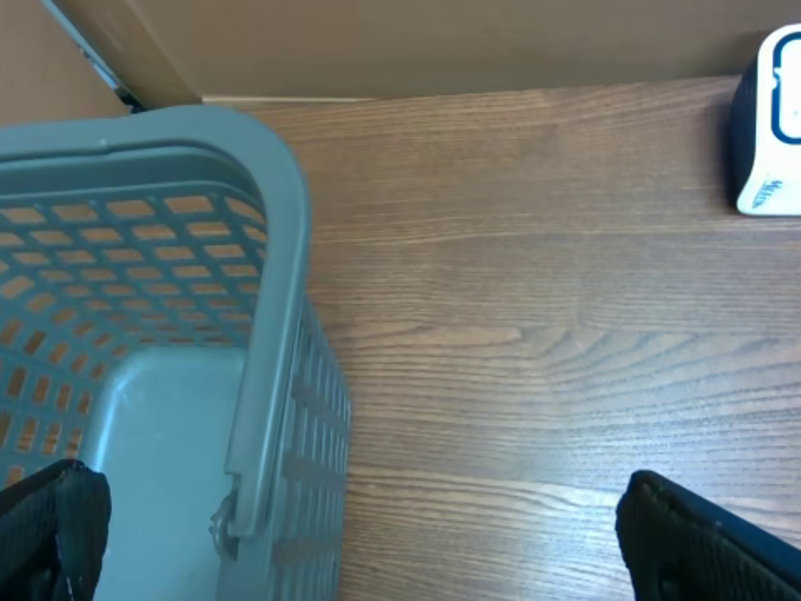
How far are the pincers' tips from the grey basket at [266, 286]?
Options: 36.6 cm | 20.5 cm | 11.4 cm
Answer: 11.4 cm
